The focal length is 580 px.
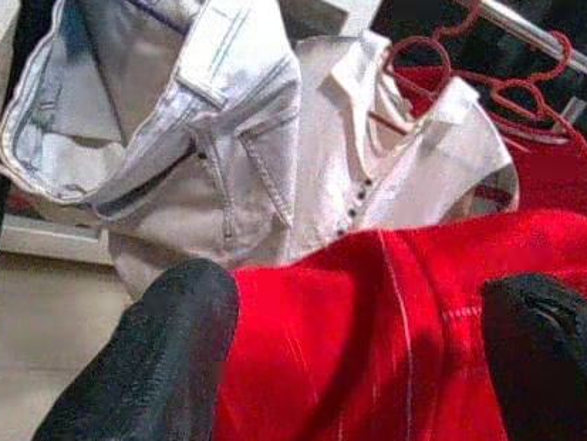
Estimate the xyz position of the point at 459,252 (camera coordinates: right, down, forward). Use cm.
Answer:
(3.7, 0.7, 12.6)

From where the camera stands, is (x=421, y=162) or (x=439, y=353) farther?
(x=421, y=162)

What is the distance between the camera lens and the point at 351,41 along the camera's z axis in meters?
0.74

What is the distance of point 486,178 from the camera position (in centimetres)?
74.2

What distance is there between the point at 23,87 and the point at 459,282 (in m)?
0.53

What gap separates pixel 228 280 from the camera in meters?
0.10

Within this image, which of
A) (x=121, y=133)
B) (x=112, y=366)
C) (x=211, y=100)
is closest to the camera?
(x=112, y=366)

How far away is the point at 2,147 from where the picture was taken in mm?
537

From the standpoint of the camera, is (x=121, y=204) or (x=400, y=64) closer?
(x=121, y=204)

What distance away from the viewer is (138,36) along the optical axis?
0.62 metres

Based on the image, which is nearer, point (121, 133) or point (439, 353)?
point (439, 353)

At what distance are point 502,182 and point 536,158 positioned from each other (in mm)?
132

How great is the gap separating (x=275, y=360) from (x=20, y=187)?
1.577ft

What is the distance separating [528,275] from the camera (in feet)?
0.30

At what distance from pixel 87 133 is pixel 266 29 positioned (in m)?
0.28

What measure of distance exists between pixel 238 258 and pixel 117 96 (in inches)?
9.74

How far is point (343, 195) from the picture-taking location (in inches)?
30.21

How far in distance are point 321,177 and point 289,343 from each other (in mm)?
654

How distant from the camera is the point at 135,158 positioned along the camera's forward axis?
519 millimetres

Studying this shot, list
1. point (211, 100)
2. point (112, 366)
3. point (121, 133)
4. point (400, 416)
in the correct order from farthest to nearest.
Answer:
1. point (121, 133)
2. point (211, 100)
3. point (400, 416)
4. point (112, 366)

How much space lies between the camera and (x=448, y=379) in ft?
0.36

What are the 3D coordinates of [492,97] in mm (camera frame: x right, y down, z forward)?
(284, -174, 813)

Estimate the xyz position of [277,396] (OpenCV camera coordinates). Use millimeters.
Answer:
(-3, 35, 113)
